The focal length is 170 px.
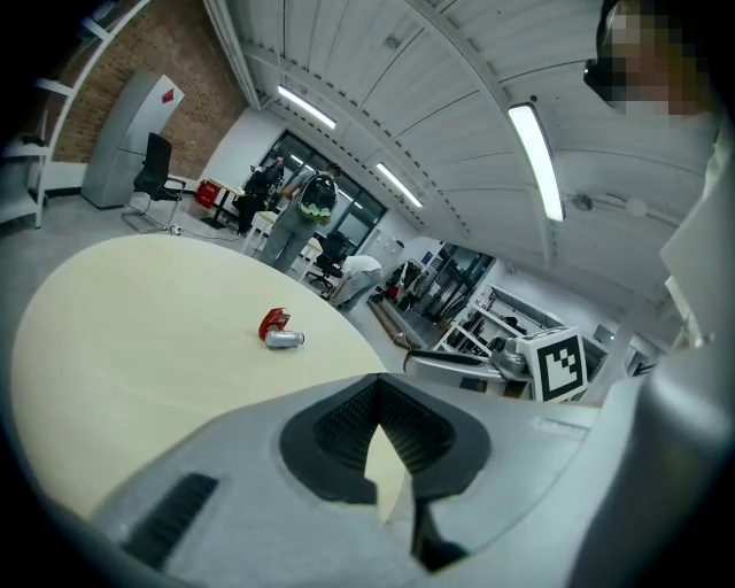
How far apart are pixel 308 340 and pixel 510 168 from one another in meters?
2.538

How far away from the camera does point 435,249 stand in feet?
18.753

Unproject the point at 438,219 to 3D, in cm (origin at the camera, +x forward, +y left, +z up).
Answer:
(405.5, -165.2, 176.1)

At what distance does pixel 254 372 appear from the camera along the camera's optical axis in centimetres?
29.8

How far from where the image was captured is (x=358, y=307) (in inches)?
151.89

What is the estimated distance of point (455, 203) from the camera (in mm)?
2923

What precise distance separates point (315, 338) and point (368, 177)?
15.482 feet

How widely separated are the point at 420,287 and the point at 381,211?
9.251 ft

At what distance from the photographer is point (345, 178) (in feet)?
13.964

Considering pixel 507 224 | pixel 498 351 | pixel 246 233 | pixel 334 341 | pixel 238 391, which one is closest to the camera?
pixel 498 351

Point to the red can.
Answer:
(273, 320)

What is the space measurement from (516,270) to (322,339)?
894.7 centimetres

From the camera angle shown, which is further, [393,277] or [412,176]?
[393,277]

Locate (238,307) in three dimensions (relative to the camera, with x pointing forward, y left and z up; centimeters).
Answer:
(42.2, 38.6, -5.1)

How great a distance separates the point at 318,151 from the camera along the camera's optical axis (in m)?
3.661

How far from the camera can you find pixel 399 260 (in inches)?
214.04

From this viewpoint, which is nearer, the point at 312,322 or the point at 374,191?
the point at 312,322

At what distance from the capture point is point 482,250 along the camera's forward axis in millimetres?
3253
